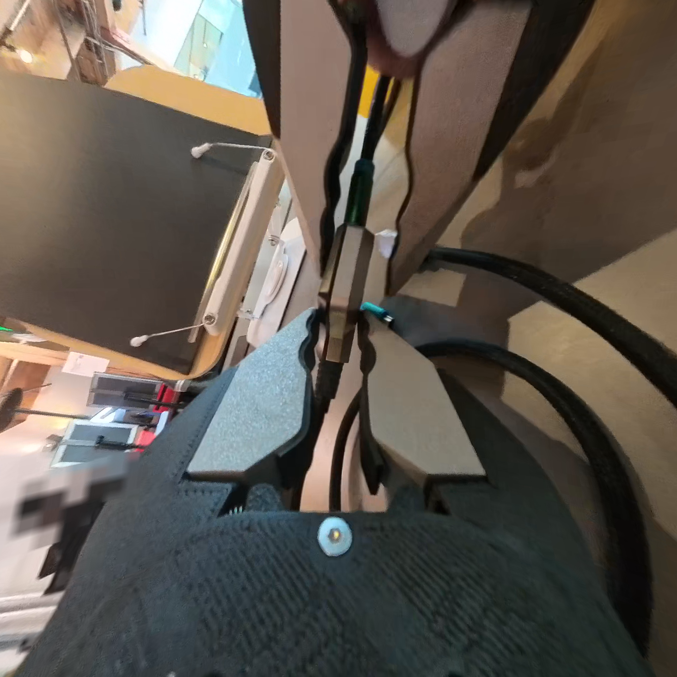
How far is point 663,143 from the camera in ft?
0.328

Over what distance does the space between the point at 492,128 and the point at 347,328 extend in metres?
0.083

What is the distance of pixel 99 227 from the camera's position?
12.74 inches

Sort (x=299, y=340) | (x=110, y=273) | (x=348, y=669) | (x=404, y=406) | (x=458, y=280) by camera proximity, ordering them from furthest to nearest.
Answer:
(x=110, y=273) → (x=458, y=280) → (x=299, y=340) → (x=404, y=406) → (x=348, y=669)

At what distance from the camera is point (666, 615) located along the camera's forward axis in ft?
0.234

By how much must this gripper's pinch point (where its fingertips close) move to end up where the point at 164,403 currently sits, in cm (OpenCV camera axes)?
(-99.2, 38.7, 146.7)

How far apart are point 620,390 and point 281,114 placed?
0.489 feet

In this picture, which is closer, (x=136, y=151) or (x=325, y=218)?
(x=325, y=218)

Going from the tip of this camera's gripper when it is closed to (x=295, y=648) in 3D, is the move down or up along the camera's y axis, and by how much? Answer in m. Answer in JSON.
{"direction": "down", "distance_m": 0.057}

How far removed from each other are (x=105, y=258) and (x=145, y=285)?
0.185 feet

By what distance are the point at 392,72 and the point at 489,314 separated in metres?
0.113

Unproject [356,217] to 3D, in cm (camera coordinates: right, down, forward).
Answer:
(0.8, -5.3, 12.4)

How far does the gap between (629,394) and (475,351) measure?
5.1cm

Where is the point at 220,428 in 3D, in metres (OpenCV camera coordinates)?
(-0.031, 0.023, 0.074)

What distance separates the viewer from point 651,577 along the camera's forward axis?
75mm

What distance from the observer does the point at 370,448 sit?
7.2 centimetres

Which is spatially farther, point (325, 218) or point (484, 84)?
point (325, 218)

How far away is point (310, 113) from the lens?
10.1 centimetres

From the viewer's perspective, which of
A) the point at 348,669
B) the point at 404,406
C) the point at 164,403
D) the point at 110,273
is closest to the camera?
the point at 348,669

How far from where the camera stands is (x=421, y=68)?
0.086m

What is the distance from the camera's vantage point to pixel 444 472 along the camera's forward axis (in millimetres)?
64

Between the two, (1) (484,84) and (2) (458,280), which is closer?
(1) (484,84)

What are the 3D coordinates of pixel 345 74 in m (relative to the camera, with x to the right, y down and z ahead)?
(0.002, -0.085, 0.092)

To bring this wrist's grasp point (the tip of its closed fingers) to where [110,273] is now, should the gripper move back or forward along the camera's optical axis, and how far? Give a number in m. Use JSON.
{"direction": "forward", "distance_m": 0.166}

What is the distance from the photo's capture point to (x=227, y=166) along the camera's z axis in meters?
0.327

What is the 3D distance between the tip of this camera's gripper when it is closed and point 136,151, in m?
0.358

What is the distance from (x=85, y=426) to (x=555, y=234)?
6.979 feet
